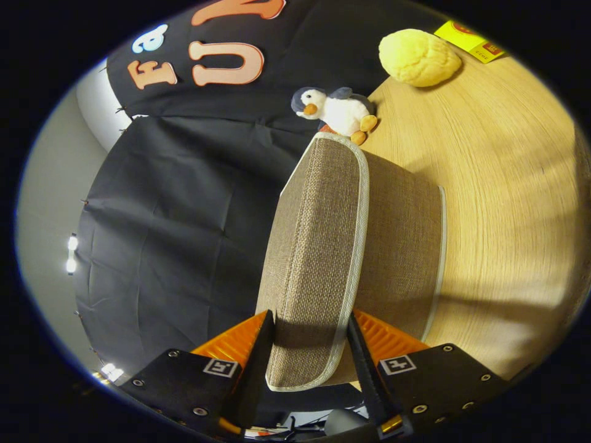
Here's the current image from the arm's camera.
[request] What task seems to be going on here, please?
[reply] Handling or moving a fabric box
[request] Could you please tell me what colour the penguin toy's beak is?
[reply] Orange
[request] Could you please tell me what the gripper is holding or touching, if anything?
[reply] The gripper's fingers are on either side of the edge of a woven fabric box, appearing to grip it.
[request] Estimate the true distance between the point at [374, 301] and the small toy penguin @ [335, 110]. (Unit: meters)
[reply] 0.473 m
